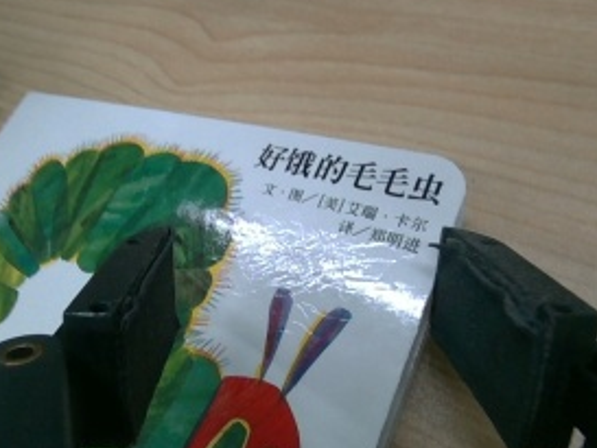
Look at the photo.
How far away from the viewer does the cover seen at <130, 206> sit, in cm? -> approx. 14.3 centimeters
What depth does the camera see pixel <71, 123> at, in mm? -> approx. 177 millimeters
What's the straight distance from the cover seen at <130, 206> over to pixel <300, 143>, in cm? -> approx. 5.6 centimeters
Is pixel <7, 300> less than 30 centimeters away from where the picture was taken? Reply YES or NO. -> YES
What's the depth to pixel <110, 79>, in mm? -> approx. 206 millimeters
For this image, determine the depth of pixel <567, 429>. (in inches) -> approx. 2.8 inches
